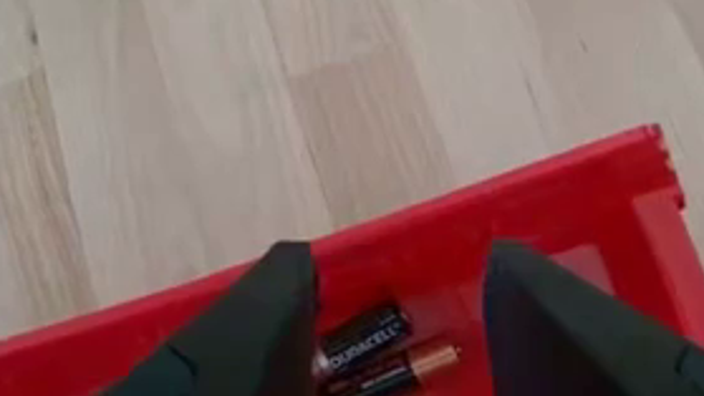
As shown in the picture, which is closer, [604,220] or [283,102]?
[604,220]

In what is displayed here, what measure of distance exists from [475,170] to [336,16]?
0.080 meters

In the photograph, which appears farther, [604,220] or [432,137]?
[432,137]

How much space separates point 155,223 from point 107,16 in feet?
0.294

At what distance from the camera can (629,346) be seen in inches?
3.02

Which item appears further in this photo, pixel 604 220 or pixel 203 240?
pixel 203 240

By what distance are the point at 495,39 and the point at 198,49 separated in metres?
0.115

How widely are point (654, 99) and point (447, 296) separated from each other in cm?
10.0

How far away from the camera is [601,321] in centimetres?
8.2

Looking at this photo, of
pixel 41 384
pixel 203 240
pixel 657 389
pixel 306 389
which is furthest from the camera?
pixel 203 240

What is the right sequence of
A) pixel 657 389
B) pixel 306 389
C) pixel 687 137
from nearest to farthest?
pixel 657 389, pixel 306 389, pixel 687 137

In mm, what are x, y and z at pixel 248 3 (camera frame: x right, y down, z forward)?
(-41, -77, 320)

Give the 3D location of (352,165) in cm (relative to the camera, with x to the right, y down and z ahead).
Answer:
(0.0, -1.2, 30.2)

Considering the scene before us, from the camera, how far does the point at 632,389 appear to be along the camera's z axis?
0.228 ft

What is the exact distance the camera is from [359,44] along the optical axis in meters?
0.309

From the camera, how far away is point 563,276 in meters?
0.094

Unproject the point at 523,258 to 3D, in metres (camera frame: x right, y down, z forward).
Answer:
(0.020, 0.007, 0.099)

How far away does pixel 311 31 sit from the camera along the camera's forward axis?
12.35 inches

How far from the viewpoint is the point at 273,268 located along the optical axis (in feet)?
0.307

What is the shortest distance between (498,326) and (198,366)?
43 mm

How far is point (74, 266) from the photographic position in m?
0.311

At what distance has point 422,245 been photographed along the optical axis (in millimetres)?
218

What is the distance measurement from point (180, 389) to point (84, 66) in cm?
28.5
